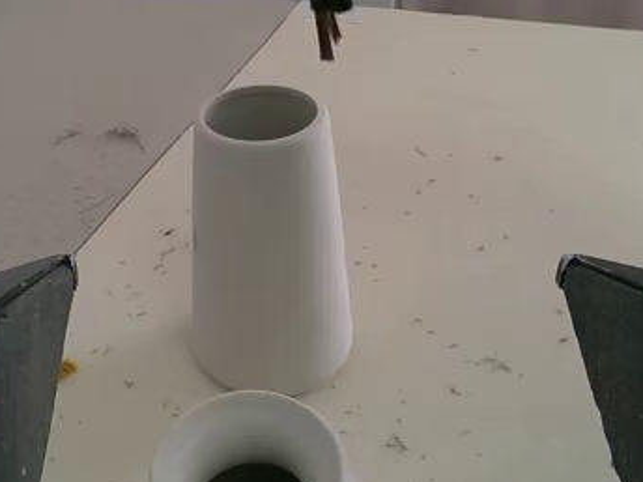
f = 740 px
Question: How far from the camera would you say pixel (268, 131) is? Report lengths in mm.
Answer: 324mm, roughly.

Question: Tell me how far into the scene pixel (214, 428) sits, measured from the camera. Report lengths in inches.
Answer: Around 7.4in.

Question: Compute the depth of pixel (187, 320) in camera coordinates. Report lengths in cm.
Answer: The depth is 39.7cm.

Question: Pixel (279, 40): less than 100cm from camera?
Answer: Yes

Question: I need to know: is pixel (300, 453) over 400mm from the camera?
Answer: No

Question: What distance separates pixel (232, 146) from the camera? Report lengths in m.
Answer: Approximately 0.284m.

